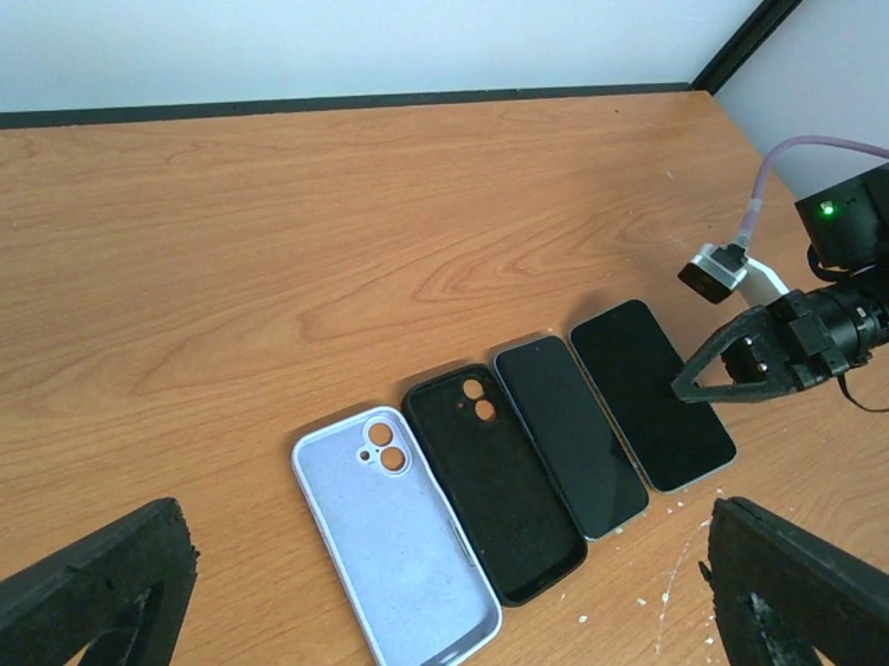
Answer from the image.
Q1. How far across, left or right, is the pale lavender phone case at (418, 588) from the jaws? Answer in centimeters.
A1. Left by 1.5 cm

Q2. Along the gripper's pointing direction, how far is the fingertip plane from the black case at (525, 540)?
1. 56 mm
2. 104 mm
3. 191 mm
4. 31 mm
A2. 3.

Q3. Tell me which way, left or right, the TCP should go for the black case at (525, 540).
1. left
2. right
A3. 2.

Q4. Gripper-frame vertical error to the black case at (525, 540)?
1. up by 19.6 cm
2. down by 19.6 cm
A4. 2.

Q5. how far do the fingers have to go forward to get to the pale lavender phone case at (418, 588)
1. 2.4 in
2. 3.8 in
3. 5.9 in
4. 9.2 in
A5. 3.

